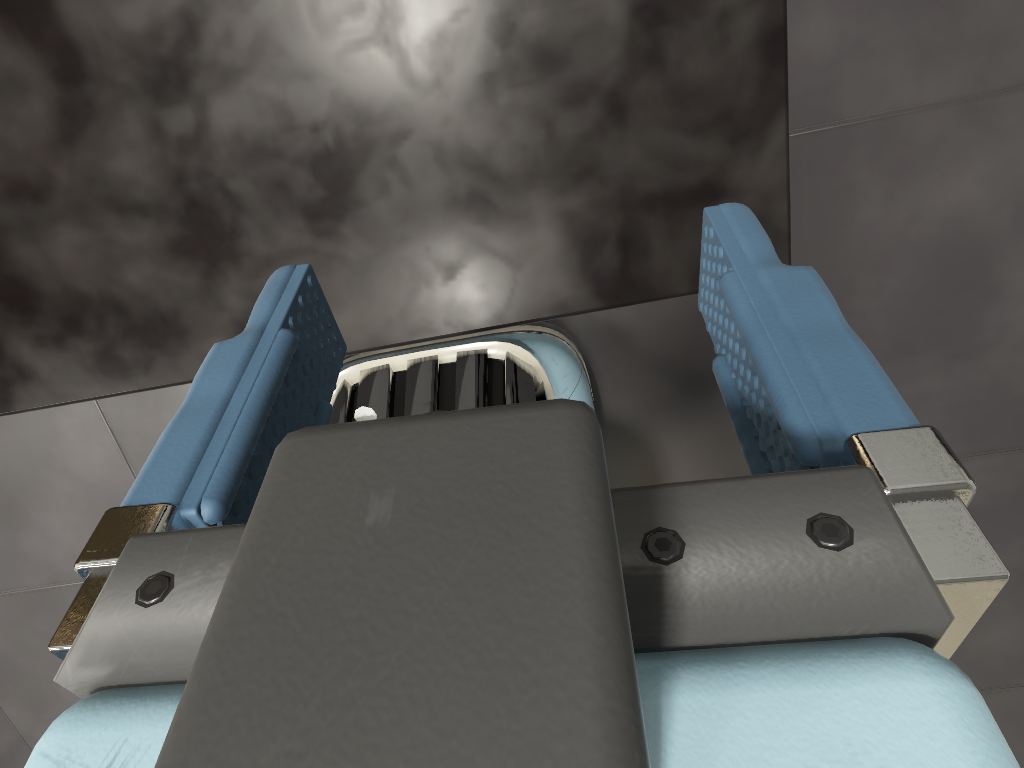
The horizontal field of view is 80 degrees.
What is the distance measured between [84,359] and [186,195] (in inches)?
4.30

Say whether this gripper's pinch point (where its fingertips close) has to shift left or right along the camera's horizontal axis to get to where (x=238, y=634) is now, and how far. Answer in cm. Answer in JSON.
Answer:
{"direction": "left", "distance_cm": 1.9}

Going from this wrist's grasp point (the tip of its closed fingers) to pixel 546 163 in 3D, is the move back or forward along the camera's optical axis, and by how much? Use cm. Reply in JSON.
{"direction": "forward", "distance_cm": 11.6}

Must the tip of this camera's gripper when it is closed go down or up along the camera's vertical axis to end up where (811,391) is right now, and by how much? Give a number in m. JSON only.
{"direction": "down", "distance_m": 0.027}

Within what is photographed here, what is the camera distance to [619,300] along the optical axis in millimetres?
296

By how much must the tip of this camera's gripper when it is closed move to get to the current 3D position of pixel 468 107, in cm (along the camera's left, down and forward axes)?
(1.8, -9.4, 10.8)

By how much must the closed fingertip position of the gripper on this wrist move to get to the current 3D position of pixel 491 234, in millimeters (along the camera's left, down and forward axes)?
(9, -44, 129)

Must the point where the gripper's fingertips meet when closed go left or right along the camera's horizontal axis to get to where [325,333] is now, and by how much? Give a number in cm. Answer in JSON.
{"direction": "left", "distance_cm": 4.7}

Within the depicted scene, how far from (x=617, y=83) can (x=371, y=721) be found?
0.889ft

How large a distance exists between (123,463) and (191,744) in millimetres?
1339

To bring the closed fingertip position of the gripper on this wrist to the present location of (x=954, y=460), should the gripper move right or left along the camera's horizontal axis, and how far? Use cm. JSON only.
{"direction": "right", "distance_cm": 5.8}

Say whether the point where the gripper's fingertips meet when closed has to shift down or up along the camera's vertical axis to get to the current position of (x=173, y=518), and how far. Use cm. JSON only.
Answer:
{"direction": "down", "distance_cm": 4.7}

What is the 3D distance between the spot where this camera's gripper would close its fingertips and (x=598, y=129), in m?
0.144

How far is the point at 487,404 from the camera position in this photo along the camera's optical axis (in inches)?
32.37

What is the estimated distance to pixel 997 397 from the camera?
1.047 meters

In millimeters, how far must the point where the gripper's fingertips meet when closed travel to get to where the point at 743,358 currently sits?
62

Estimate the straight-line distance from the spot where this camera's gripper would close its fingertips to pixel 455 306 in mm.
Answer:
147

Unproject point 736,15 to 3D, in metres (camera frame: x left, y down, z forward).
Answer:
(-0.091, -0.149, 0.247)

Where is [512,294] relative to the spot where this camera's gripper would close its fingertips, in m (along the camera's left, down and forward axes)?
(-0.001, -0.018, 0.141)

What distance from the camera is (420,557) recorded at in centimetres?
4.6
